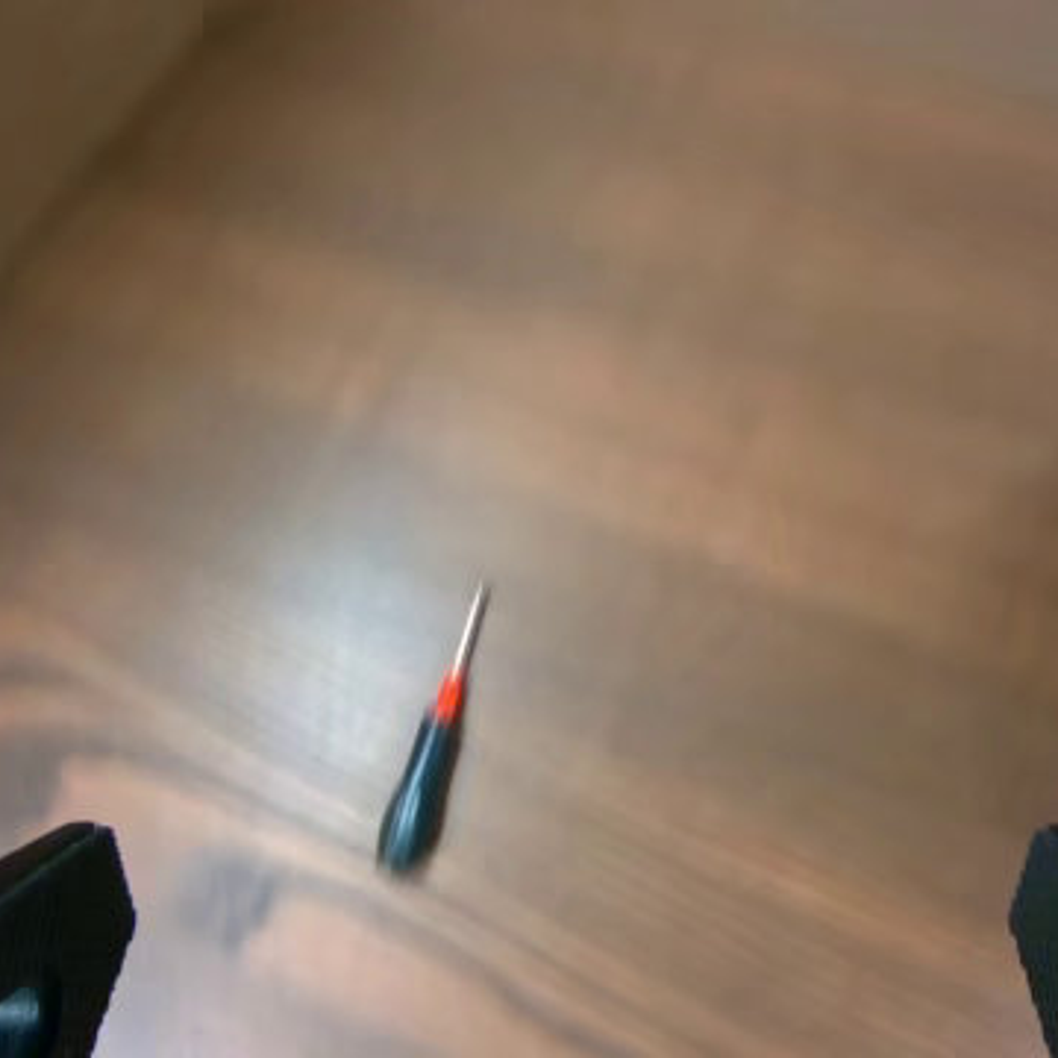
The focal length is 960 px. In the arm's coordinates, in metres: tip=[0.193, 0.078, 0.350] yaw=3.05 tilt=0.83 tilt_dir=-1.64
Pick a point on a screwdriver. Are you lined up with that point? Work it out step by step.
Screwdriver: at (418, 803)
Going straight down, the gripper lands at: (595, 900)
Gap right in the picture ≈ -0.082 m
Gap up in the picture ≈ 0.042 m
Picture right, in the arm's axes = (cos(yaw), sin(yaw)) = (cos(3.05), sin(3.05)) = (-0.996, 0.091)
Picture up, in the arm's axes = (-sin(yaw), cos(yaw)) = (-0.091, -0.996)
Move = gap right × picture right + gap up × picture up = -0.082 × (-0.996, 0.091) + 0.042 × (-0.091, -0.996) = (0.078, -0.049) m
Goal = tip + move = (0.193, 0.078) + (0.078, -0.049) = (0.271, 0.029) m
Distance to move = √(0.078² + (-0.049)²) = 0.092 m
Lined up (within 0.02 m)? 0.092 ≥ 0.02, so no
